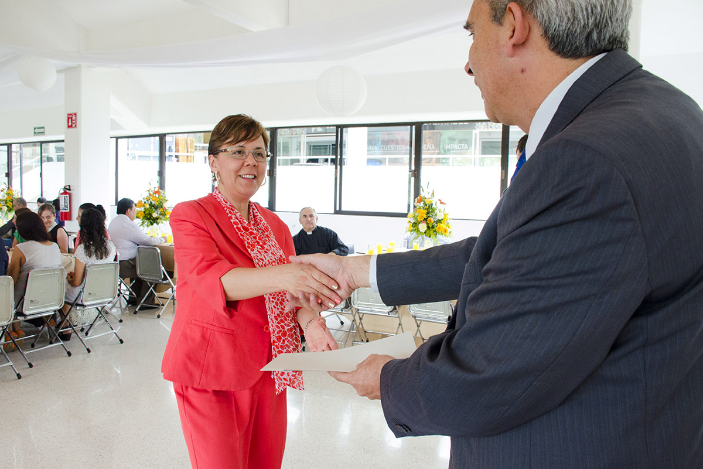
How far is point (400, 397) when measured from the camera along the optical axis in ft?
2.62

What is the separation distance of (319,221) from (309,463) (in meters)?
6.44

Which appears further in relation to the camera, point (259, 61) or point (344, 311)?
point (344, 311)

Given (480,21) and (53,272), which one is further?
(53,272)

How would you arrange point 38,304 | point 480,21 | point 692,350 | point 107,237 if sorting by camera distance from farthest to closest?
point 107,237 > point 38,304 > point 480,21 > point 692,350

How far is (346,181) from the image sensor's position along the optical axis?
8.93 meters

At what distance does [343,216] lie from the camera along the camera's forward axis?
29.1 ft

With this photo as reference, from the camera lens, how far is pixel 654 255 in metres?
0.63

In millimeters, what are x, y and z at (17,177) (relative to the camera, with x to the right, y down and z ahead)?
(-8960, -1518, 13016)

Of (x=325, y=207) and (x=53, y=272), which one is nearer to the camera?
(x=53, y=272)

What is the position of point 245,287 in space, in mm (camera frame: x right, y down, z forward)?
(-329, 164, 1500)

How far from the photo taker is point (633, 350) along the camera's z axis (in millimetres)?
676

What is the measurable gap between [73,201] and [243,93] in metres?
3.48

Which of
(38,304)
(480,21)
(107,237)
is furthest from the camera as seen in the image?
(107,237)

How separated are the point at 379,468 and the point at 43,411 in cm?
246

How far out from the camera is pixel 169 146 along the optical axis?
10664 mm

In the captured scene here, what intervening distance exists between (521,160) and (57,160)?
13.7 meters

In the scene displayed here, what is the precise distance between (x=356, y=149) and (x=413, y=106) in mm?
1544

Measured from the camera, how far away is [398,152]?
334 inches

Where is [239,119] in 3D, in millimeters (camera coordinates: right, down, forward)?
(-425, -434, 1836)

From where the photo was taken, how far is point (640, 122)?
65cm

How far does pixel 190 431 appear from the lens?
5.19 feet

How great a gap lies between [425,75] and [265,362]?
6.68m
